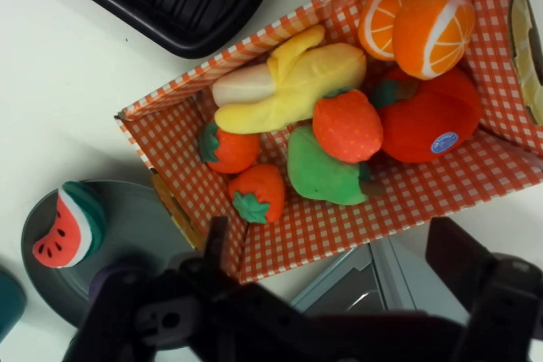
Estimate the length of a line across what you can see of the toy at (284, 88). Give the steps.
True span ≈ 12.0 cm
Endpoints: (222, 129), (350, 45)
Apparent span = √((350 − 222)² + (129 − 45)²) = 153 px
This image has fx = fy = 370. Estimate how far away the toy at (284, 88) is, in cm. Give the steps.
Distance = focal length × true span / apparent span = 370 × 12.0 / 153 = 29.0 cm
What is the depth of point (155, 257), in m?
0.447
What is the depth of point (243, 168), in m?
0.330
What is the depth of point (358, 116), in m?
0.265
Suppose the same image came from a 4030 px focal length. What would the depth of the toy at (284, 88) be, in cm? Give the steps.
Distance = focal length × true span / apparent span = 4030 × 12.0 / 153 = 316.1 cm
